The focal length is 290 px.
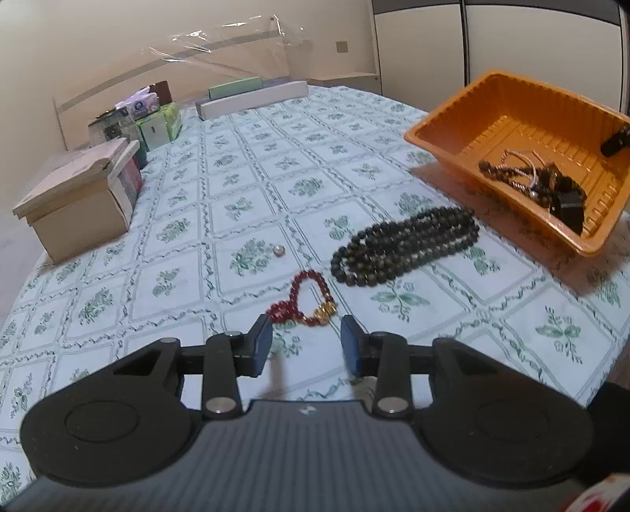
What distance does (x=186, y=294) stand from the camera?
0.225 m

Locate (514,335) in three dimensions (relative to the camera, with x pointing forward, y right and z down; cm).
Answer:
(14.5, 13.1, 5.4)

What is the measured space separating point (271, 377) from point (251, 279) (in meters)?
0.091

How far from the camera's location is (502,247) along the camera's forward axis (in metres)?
0.215

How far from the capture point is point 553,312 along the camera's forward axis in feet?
0.486

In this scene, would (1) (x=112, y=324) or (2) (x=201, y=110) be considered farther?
(2) (x=201, y=110)

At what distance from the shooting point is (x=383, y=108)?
0.643 m

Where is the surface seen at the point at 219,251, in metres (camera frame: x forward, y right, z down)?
(0.268, -0.083, 0.002)

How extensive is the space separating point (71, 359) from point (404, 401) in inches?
10.16

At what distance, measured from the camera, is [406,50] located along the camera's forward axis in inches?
55.99

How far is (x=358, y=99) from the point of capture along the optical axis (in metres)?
0.729

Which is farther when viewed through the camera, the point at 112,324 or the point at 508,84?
the point at 508,84

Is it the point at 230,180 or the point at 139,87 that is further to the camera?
the point at 139,87

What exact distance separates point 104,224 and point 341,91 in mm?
778

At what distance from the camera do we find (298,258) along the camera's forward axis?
0.797 ft

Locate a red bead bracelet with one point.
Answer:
[303, 299]

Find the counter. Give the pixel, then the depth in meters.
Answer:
(252, 166), 0.429 meters

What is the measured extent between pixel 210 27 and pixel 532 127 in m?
1.808

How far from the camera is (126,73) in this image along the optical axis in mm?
1294
